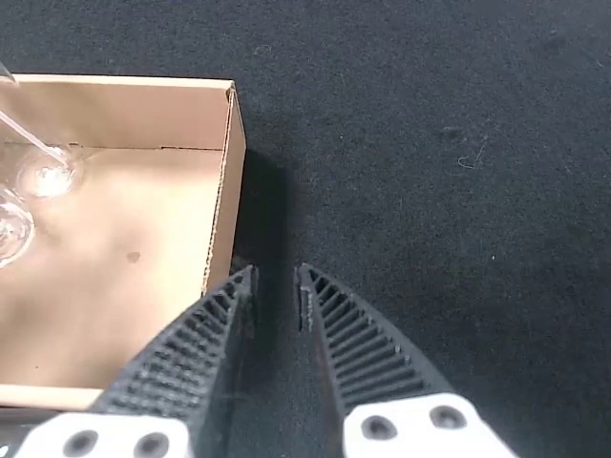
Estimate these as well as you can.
**Question:** Who is nearer to the camera, pixel (603, 322) or pixel (574, 191)? Return JSON.
**Answer:** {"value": "pixel (603, 322)"}

**Question:** Could you tell me how far apart pixel (343, 15) and pixel (303, 142) really are in centimetres? Return JSON.
**Answer:** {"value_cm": 11.1}

**Question:** As seen in the photo, which lies farther from the camera: pixel (88, 27) or pixel (516, 187)? Return JSON.
**Answer:** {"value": "pixel (88, 27)"}

**Question:** How far is it from pixel (81, 251) over to pixel (88, 27) in centimetres? Return JSON.
**Answer:** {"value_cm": 17.8}

